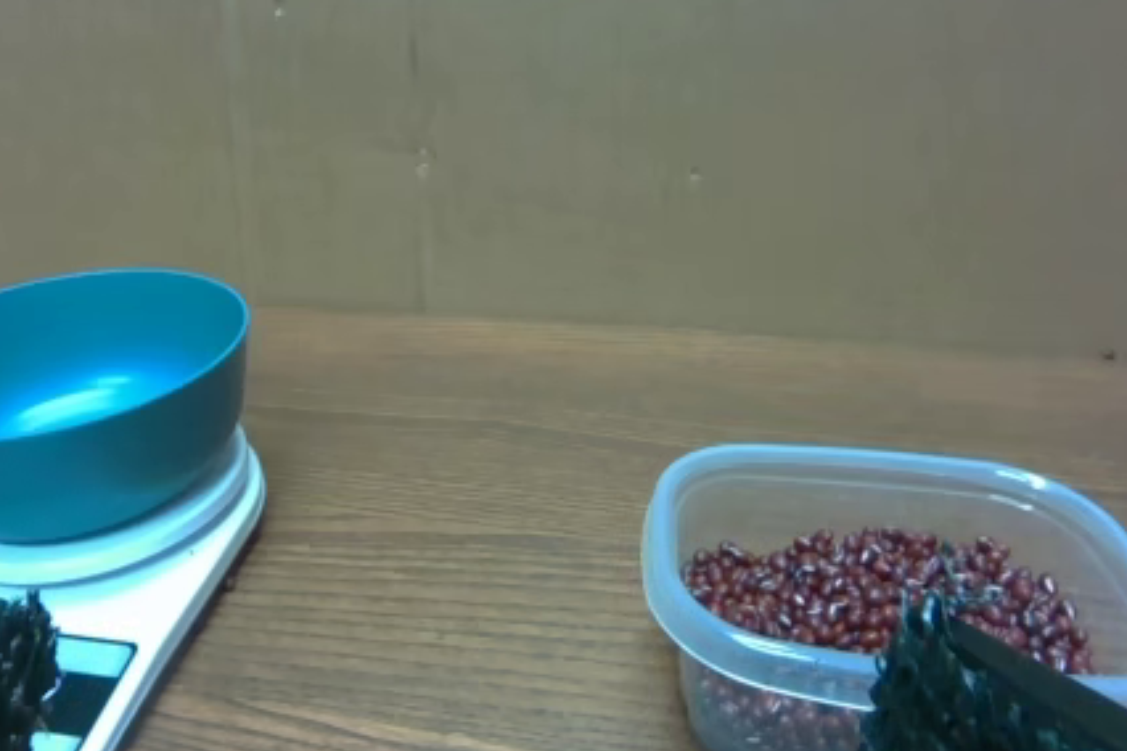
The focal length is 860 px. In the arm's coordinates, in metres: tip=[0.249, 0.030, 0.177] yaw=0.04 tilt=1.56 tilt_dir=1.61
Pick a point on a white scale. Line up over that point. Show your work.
White scale: at (128, 583)
Where the gripper would land: below the image
Offset right in the image ≈ -0.144 m
Offset up in the image ≈ 0.201 m
Image right, in the arm's axes = (cos(yaw), sin(yaw)) = (cos(0.04), sin(0.04)) = (0.999, 0.040)
Image up, in the arm's axes = (-sin(yaw), cos(yaw)) = (-0.040, 0.999)
Move = offset right × image right + offset up × image up = -0.144 × (0.999, 0.040) + 0.201 × (-0.040, 0.999) = (-0.152, 0.195) m
Target = tip + move = (0.249, 0.030) + (-0.152, 0.195) = (0.097, 0.225) m
Distance to move = √((-0.152)² + 0.195²) = 0.247 m
Lined up already (within 0.02 m)? 0.247 ≥ 0.02, so no
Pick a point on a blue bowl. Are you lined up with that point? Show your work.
Blue bowl: at (41, 405)
Where the gripper would land: below the image
Offset right in the image ≈ -0.227 m
Offset up in the image ≈ 0.309 m
Image right, in the arm's axes = (cos(yaw), sin(yaw)) = (cos(0.04), sin(0.04)) = (0.999, 0.040)
Image up, in the arm's axes = (-sin(yaw), cos(yaw)) = (-0.040, 0.999)
Move = offset right × image right + offset up × image up = -0.227 × (0.999, 0.040) + 0.309 × (-0.040, 0.999) = (-0.239, 0.300) m
Target = tip + move = (0.249, 0.030) + (-0.239, 0.300) = (0.010, 0.330) m
Distance to move = √((-0.239)² + 0.300²) = 0.384 m
Lined up (within 0.02 m)? 0.384 ≥ 0.02, so no
